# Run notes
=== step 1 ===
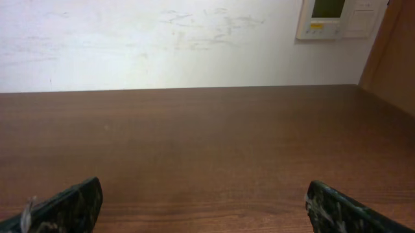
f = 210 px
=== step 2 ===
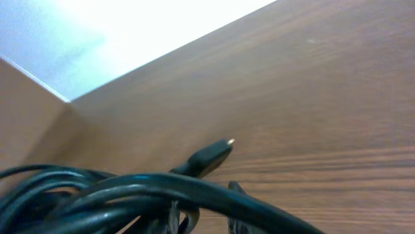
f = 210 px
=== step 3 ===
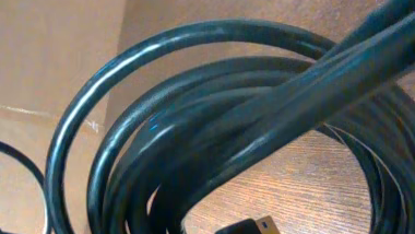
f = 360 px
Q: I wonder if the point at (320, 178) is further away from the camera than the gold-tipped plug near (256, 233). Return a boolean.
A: True
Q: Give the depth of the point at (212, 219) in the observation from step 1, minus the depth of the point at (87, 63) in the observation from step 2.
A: -42.0 centimetres
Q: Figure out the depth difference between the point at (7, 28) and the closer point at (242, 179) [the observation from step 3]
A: 40.0 centimetres
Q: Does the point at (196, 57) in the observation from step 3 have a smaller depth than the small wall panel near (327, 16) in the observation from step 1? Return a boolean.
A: True
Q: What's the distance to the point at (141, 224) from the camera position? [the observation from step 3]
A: 10.2 centimetres
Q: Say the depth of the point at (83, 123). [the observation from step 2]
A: 63.2 centimetres
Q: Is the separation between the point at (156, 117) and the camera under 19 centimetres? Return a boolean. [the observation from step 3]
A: True
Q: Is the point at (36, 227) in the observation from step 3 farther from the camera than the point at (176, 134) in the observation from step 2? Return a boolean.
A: True
